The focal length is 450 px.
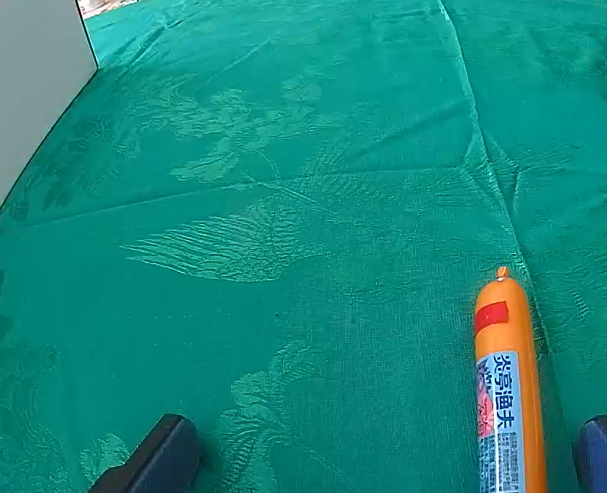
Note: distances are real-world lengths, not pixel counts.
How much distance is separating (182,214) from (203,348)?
6.4 cm

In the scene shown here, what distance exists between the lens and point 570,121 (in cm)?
18.8

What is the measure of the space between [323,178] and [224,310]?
6.8 cm

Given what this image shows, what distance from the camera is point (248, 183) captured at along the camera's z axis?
18.2cm

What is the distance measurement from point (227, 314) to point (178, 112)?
5.61 inches

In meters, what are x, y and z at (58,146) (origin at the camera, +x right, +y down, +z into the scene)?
(-0.153, -0.064, 0.242)

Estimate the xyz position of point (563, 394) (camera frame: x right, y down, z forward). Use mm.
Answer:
(71, 41, 104)

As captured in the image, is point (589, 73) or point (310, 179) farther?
point (589, 73)

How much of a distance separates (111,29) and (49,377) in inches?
15.22

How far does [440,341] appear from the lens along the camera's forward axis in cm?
12.2

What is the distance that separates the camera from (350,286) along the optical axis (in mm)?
140

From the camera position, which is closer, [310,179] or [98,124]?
[310,179]

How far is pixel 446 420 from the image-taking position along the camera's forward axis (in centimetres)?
10.6

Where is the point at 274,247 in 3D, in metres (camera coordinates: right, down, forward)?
(-0.010, 0.000, 0.156)

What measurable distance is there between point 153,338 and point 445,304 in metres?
0.094

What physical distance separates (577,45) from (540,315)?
9.64 inches

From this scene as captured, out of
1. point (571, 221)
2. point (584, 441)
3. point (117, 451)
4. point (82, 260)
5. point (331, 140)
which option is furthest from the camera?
point (331, 140)

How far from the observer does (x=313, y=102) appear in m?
0.220

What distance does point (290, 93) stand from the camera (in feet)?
0.751

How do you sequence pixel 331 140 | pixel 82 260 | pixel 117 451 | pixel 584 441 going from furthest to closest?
pixel 331 140 > pixel 82 260 > pixel 117 451 > pixel 584 441

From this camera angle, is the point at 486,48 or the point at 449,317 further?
the point at 486,48

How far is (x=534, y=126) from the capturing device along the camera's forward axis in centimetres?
18.7

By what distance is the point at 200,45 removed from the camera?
0.994 ft
